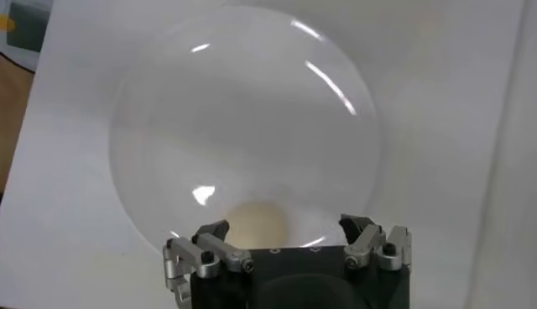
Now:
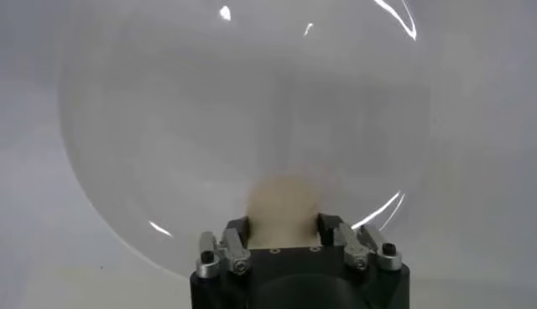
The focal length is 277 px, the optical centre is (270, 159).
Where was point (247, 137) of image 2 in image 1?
[237, 170]
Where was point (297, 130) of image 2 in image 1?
[274, 168]
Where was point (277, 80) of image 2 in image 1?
[263, 130]
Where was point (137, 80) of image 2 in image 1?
[162, 122]
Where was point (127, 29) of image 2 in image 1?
[160, 87]
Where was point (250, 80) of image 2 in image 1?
[243, 128]
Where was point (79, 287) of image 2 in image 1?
[103, 267]
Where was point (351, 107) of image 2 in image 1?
[317, 155]
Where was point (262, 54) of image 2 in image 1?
[254, 110]
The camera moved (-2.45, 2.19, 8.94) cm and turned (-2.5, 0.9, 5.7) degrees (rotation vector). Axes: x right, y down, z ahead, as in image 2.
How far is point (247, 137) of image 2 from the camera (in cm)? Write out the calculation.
Match in image 1: (237, 170)
Lens distortion: small
Corrected for the turn = (237, 170) rotated by (2.5, -0.9, -5.7) degrees = (233, 161)
Parallax in y = 161 - 137 = 24 px
Pixels from centre = 161 - 159 = 2 px
Depth = (focal length * move down - pixels from centre * move ahead) / parallax = (277 * 2.19 - 2 * 8.94) / 24 = (606.63 - 17.88) / 24 = 588.75 / 24 = 24.5 cm
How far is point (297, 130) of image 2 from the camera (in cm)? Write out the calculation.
Match in image 1: (274, 168)
Lens distortion: small
Corrected for the turn = (274, 168) rotated by (2.5, -0.9, -5.7) degrees = (270, 156)
Parallax in x = 270 - 297 = -27 px
Pixels from centre = 270 - 270 = 0 px
Depth = (focal length * move right - pixels from centre * move ahead) / parallax = (277 * (-2.45) - 0 * 8.94) / (-27) = (-678.65 - 0) / (-27) = -678.65 / (-27) = 25.1 cm
